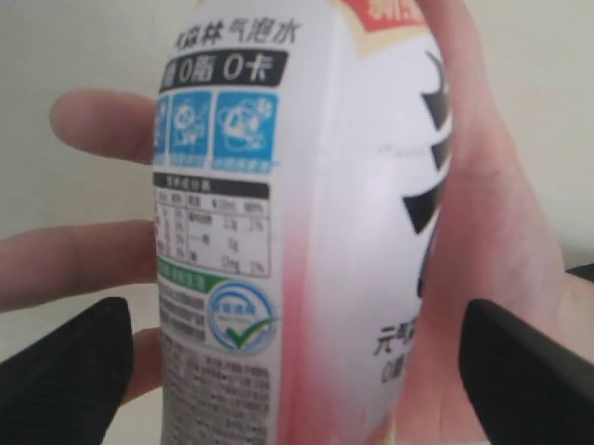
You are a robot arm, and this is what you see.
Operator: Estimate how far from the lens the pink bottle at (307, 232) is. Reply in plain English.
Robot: Approximately 75 mm.
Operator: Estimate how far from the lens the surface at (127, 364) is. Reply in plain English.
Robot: Approximately 115 mm.
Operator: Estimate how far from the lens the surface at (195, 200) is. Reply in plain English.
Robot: Approximately 78 mm.
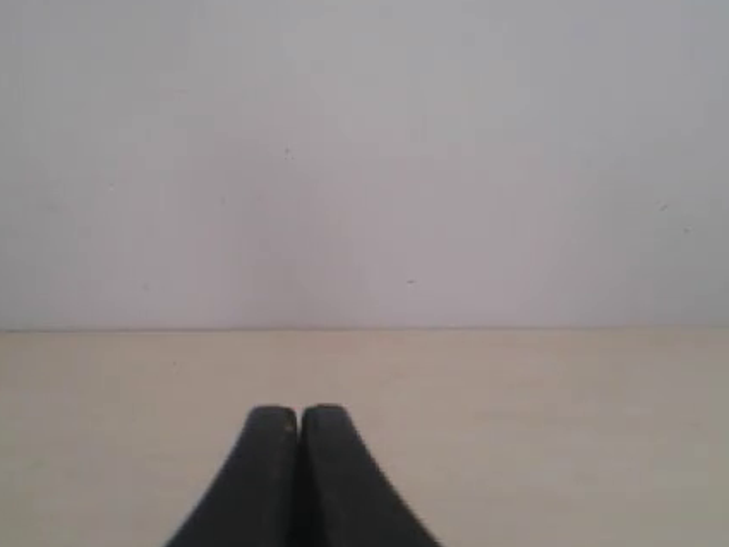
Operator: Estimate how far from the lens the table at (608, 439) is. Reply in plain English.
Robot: Approximately 559 mm.
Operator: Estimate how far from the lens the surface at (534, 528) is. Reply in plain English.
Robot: Approximately 484 mm.
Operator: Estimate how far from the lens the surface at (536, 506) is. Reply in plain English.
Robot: Approximately 502 mm.
